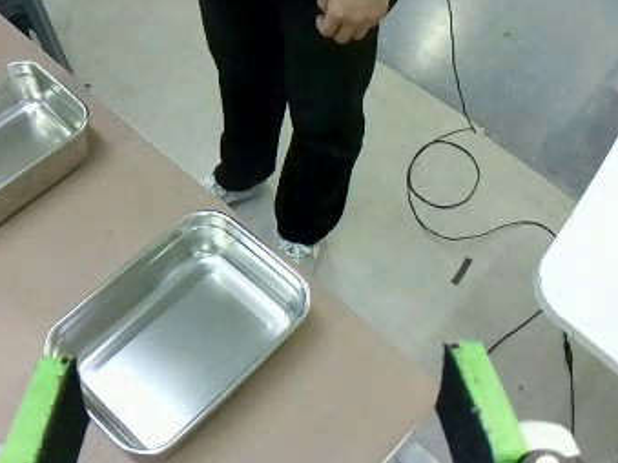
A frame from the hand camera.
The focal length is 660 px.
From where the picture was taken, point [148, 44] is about 1.965 m away.
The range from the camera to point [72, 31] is 1.976 m.
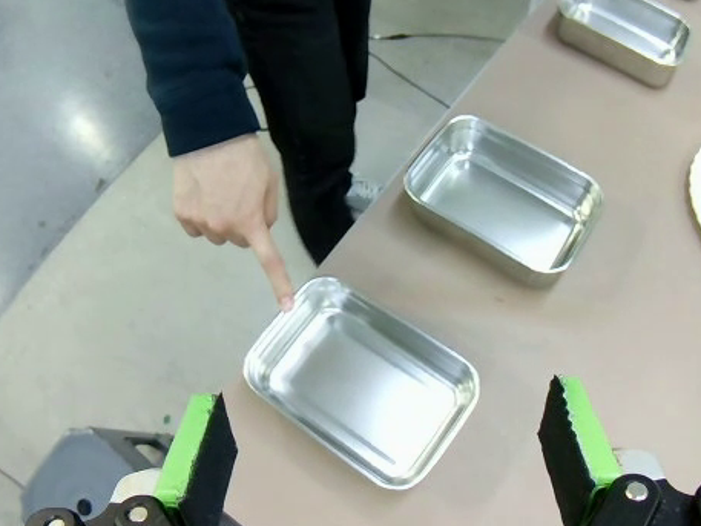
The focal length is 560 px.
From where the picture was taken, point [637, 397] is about 0.483 m away.
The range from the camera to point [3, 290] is 1.638 m.
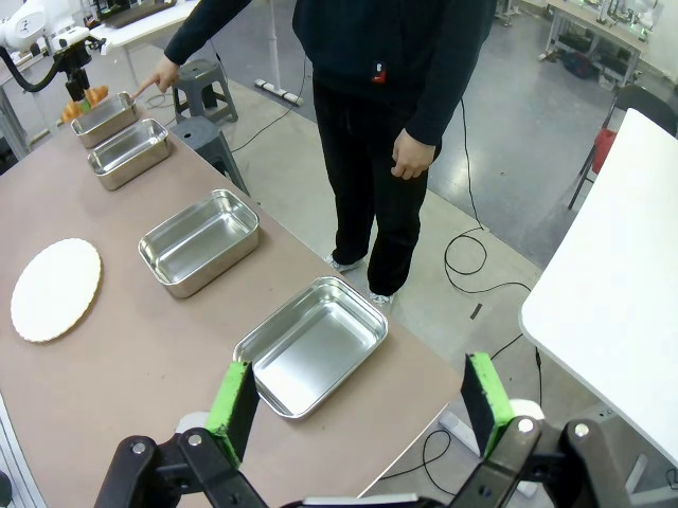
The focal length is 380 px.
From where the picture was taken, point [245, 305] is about 0.567 m away.
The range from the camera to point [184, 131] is 1.590 m.
